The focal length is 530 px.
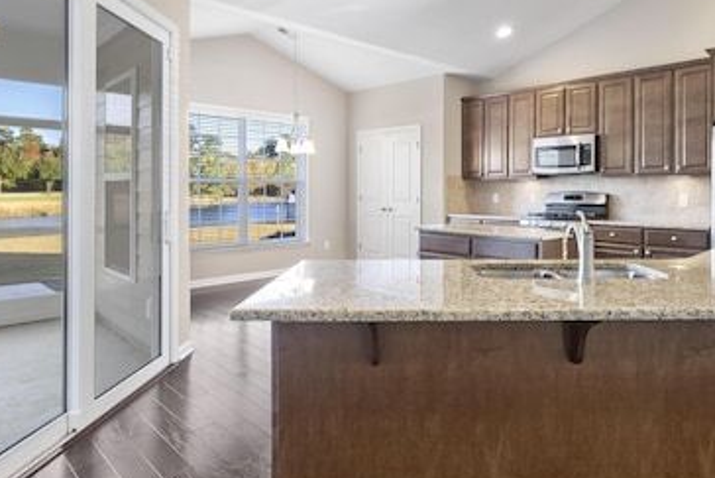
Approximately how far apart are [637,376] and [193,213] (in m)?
5.95

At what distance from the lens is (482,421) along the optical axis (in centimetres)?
178

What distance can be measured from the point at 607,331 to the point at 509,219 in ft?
15.0

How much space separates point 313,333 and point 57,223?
5.51 feet

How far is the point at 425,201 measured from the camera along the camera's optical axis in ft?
22.4

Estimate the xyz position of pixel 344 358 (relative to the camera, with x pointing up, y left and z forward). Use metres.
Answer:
(-0.39, 0.03, 1.79)

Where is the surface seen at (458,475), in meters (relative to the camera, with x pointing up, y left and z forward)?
(-0.78, -0.35, 1.80)

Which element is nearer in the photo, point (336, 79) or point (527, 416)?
point (527, 416)

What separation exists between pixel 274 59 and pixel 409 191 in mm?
2587

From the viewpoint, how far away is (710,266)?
2032mm

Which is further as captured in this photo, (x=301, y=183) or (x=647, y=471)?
(x=301, y=183)

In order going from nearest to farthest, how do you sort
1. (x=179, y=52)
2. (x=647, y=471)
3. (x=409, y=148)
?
(x=647, y=471) < (x=179, y=52) < (x=409, y=148)

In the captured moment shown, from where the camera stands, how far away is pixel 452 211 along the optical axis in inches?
261

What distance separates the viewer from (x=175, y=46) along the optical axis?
3734 millimetres

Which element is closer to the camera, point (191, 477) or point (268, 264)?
point (191, 477)

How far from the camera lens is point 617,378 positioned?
1.72m

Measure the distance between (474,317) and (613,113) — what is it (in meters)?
4.61

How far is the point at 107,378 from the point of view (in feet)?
10.3

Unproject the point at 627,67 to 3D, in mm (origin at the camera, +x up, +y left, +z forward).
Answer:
(1790, -2837, 5160)

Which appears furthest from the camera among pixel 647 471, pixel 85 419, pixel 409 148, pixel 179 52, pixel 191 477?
pixel 409 148

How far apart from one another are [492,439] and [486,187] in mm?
5283

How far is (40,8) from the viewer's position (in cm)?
259

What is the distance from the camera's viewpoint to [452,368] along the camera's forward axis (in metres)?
1.77
